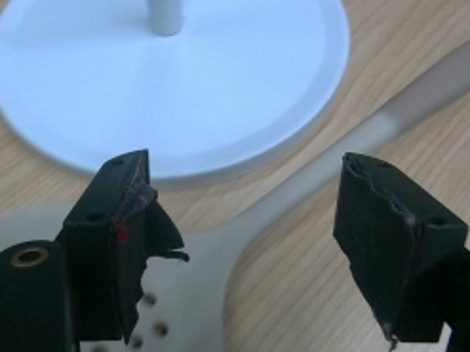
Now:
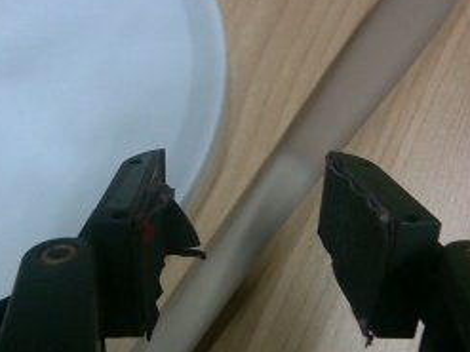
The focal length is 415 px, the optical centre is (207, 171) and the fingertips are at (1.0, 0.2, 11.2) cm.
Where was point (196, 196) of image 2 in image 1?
[306, 135]
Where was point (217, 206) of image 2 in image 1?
[322, 141]
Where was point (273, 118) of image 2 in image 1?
[370, 100]
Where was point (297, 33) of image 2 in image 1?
[397, 55]
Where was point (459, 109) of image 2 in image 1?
out of view
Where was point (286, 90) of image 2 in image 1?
[383, 86]
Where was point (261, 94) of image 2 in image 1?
[365, 84]
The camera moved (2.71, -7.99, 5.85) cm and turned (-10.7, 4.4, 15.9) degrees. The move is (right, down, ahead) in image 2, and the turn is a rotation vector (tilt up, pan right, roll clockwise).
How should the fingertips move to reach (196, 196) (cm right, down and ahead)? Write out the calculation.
Match in image 1: (306, 135)
Lens distortion: small
With the camera's turn undone = (306, 135) rotated by (10.7, -4.4, -15.9) degrees = (252, 34)
Parallax in y = 34 - 196 = -162 px
Pixels from centre = 34 - 171 = -137 px
Depth = (focal length · move down - pixels from centre · move ahead) / parallax = (415 · (-7.99) - (-137) · 5.85) / (-162) = (-3315.85 - (-801.45)) / (-162) = -2514.4 / (-162) = 15.5 cm
Right of the camera = (x - centre x) · depth / focal length = (196 - 207) · 15.5 / 415 = -0.4 cm
Down from the camera = (y - centre y) · depth / focal length = (196 - 171) · 15.5 / 415 = 0.9 cm
Offset = (right, down, depth) - fingertips = (-0.4, 0.9, 15.5) - (1.0, 0.2, 11.2) = (-1.4, 0.7, 4.3) cm
Between the fingers? no
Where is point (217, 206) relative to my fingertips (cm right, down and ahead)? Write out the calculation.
Match in image 1: (322, 141)
Lens distortion: small
With the camera's turn undone = (322, 141) rotated by (10.7, -4.4, -15.9) degrees = (269, 36)
Parallax in y = 36 - 206 = -170 px
Pixels from centre = 36 - 171 = -135 px
Depth = (focal length · move down - pixels from centre · move ahead) / parallax = (415 · (-7.99) - (-135) · 5.85) / (-170) = (-3315.85 - (-789.75)) / (-170) = -2526.1 / (-170) = 14.9 cm
Right of the camera = (x - centre x) · depth / focal length = (217 - 207) · 14.9 / 415 = 0.4 cm
Down from the camera = (y - centre y) · depth / focal length = (206 - 171) · 14.9 / 415 = 1.3 cm
Offset = (right, down, depth) - fingertips = (0.4, 1.3, 14.9) - (1.0, 0.2, 11.2) = (-0.6, 1.1, 3.7) cm
Between the fingers? no
